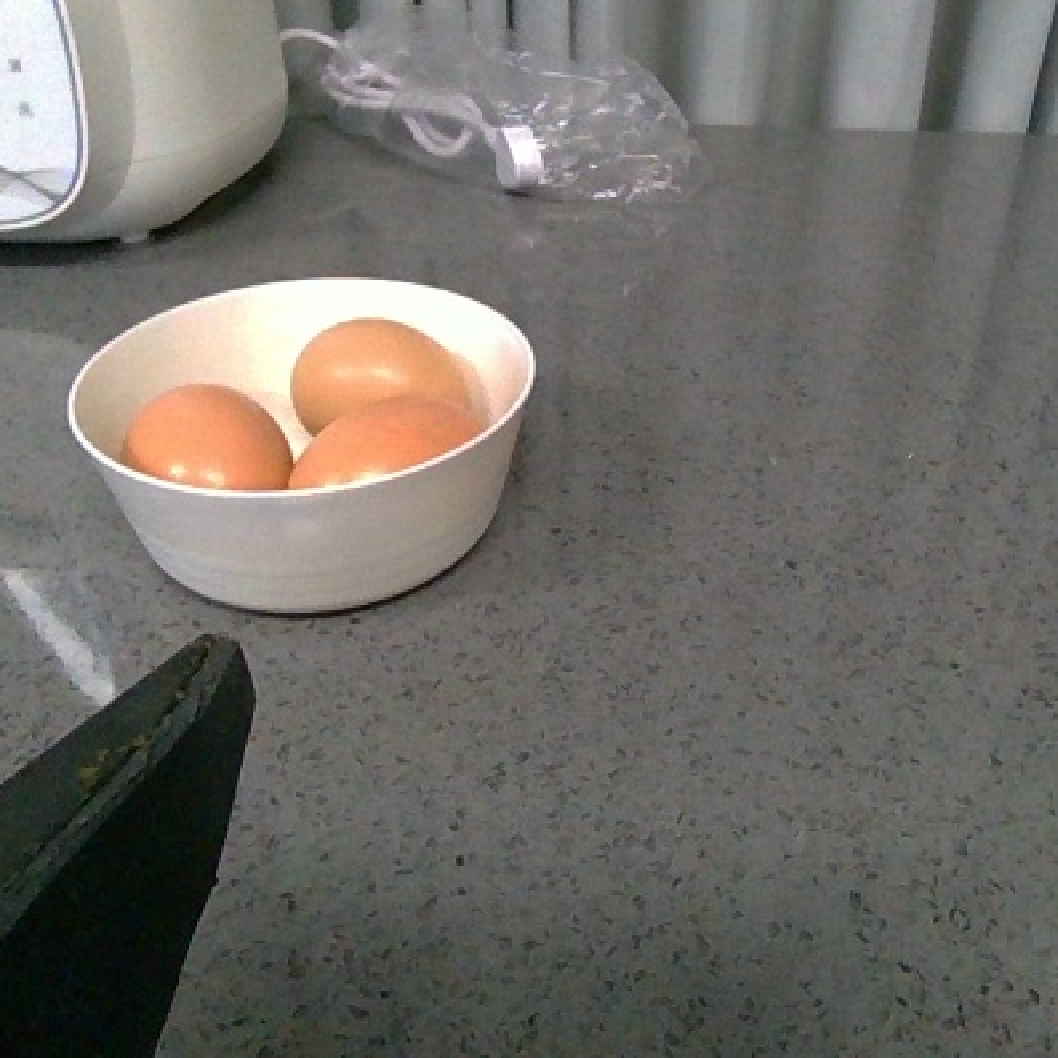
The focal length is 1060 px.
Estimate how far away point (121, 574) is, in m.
0.277
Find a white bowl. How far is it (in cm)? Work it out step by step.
Location: (350, 544)
Opposite edges: (83, 445), (513, 445)
Apparent size = 513 - 83 = 430 px
True size ≈ 10.2 cm
Depth = focal length * true size / apparent size = 1060 * 10.2 / 430 = 25.1 cm
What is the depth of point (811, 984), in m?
0.185
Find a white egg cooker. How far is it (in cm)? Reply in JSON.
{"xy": [1, 17], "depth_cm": 38.8}
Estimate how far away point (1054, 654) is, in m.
0.259
